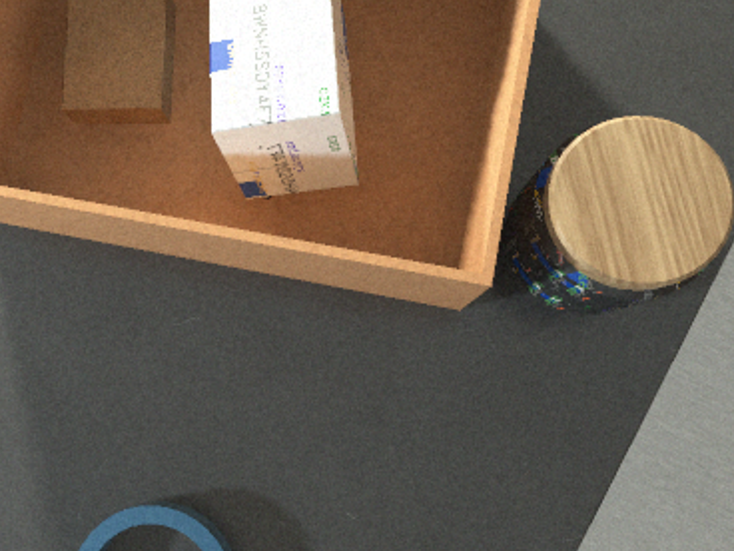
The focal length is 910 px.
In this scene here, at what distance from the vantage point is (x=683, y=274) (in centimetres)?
45.0

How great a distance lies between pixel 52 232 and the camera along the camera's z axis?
0.56 m

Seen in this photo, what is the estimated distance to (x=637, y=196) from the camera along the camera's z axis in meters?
0.45

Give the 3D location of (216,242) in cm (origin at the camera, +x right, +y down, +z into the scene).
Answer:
(-7.8, -1.7, 46.1)

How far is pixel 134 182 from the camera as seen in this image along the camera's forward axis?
0.56 m

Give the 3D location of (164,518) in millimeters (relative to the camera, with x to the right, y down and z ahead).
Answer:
(-116, 139, 511)

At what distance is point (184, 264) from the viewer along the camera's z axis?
0.56m

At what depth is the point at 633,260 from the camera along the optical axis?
45.0 cm

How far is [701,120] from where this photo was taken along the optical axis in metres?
0.57

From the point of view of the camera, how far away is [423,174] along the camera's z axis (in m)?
0.56
